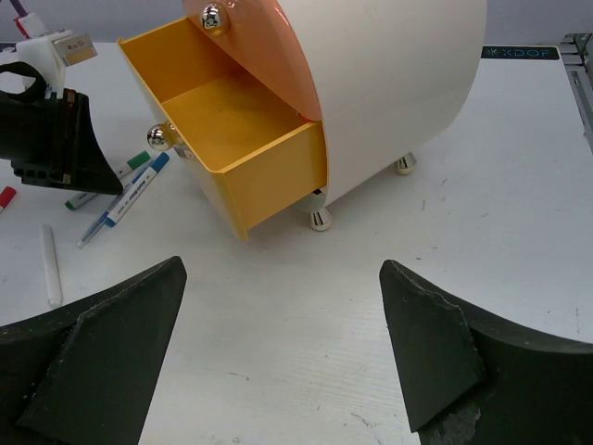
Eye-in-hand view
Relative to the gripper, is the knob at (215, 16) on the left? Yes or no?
yes
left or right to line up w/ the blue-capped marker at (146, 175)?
left
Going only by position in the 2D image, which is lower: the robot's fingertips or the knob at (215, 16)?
the robot's fingertips
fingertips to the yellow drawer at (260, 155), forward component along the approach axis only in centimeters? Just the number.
10.6
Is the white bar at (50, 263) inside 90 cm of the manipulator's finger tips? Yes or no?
yes
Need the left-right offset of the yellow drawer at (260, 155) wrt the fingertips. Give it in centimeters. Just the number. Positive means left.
1.8
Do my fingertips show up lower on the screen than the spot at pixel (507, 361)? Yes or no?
no
